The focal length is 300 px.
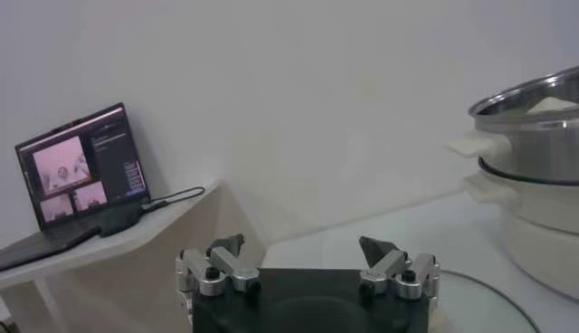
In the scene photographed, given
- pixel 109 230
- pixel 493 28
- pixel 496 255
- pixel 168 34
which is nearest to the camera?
pixel 496 255

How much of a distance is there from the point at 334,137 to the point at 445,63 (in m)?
0.29

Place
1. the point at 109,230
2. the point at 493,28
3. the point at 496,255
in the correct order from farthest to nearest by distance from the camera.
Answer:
the point at 493,28, the point at 109,230, the point at 496,255

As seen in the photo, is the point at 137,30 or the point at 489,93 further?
the point at 137,30

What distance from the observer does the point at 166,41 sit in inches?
28.88

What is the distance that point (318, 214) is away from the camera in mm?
758

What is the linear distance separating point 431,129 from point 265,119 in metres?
0.39

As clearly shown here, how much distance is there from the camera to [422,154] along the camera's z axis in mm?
694

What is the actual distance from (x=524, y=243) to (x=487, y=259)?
3.58 inches

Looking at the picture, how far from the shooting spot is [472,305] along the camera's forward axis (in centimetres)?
37.8

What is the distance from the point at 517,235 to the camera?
378 mm

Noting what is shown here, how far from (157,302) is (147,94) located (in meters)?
0.60

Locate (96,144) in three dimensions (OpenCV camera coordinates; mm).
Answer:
(-519, -63, 786)

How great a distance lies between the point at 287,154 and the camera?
0.74 metres

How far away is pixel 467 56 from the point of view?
0.64 metres

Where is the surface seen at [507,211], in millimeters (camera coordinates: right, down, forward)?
(282, 57, 384)

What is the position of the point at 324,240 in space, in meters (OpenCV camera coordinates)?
(0.079, 0.170, 0.703)

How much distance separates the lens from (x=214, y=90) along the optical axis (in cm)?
73.9

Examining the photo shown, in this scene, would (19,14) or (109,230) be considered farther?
(19,14)

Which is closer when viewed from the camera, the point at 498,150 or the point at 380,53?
the point at 498,150

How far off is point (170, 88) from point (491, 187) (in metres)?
0.72

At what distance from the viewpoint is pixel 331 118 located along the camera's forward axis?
70.9 cm

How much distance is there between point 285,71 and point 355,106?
0.19m
